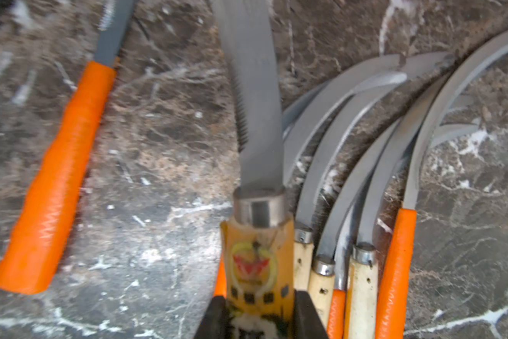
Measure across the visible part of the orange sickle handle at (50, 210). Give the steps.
Physical size ≈ 14.5 cm
Endpoints: (14, 291), (114, 70)
Size in the image = √((114 - 14)² + (291 - 70)²) = 243 px
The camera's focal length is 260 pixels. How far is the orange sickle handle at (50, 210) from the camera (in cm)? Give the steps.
Depth = focal length × physical size / size in the image = 260 × 14.5 / 243 = 15.5 cm
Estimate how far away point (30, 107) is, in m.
0.164
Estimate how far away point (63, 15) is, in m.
0.156
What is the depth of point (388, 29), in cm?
18.3
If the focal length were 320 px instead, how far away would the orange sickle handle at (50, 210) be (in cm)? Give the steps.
Depth = focal length × physical size / size in the image = 320 × 14.5 / 243 = 19.1 cm
